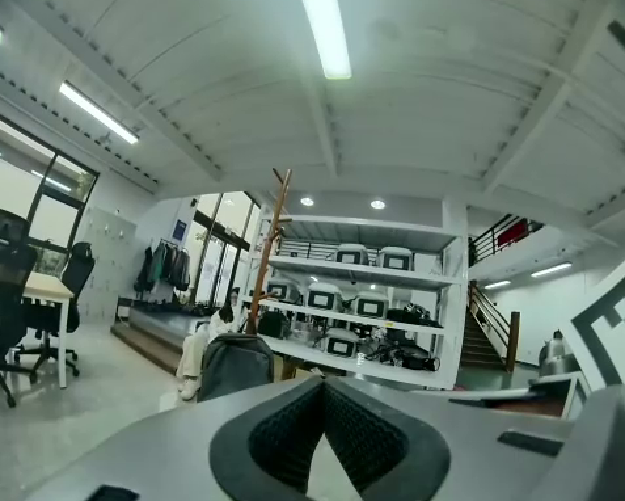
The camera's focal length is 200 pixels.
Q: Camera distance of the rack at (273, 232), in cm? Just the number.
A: 92
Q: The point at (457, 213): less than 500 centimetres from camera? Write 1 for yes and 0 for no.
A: 1
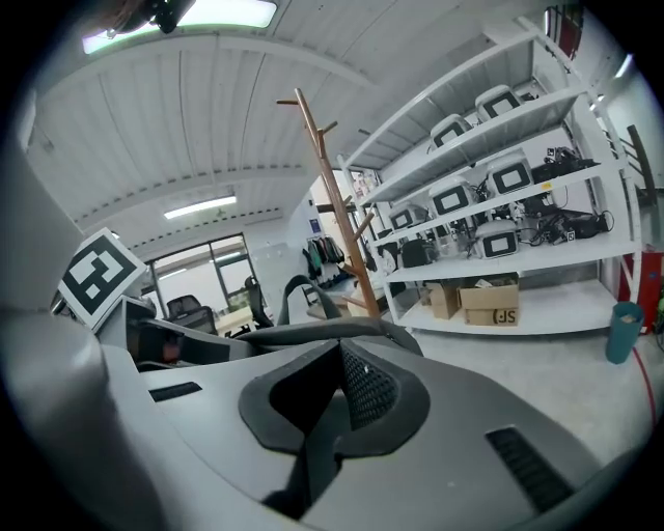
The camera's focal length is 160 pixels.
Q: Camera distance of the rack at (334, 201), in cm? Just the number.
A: 45
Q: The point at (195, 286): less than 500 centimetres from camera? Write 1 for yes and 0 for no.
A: 1
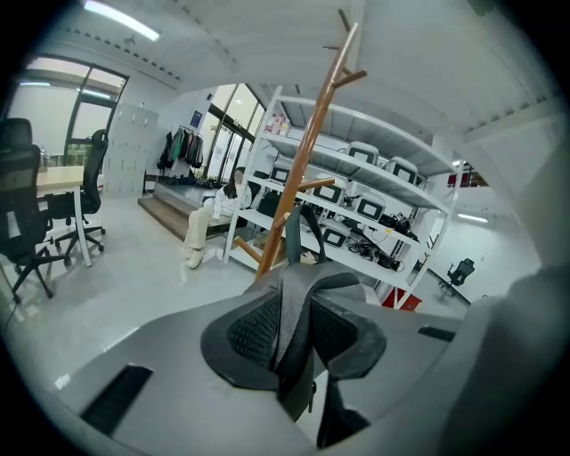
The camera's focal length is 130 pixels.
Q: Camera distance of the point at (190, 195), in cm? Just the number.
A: 265
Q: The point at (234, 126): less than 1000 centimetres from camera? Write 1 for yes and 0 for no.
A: 1
